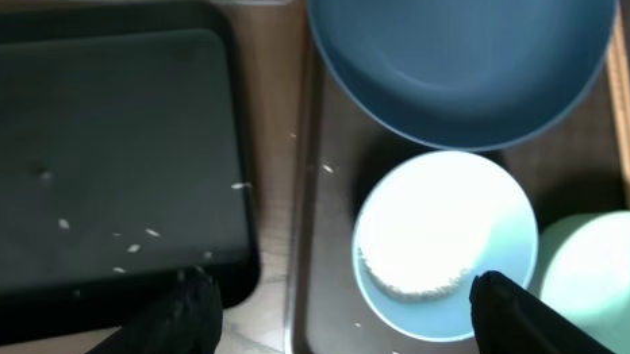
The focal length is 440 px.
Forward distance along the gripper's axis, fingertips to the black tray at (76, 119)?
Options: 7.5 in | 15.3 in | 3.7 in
7.5 in
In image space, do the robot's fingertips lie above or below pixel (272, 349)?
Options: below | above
above
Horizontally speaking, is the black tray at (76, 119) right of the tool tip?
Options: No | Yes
No
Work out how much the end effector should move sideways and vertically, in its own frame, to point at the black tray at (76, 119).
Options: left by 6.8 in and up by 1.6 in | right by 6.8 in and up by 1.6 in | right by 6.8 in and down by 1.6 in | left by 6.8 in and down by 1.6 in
left by 6.8 in and down by 1.6 in
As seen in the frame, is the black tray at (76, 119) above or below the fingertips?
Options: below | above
above
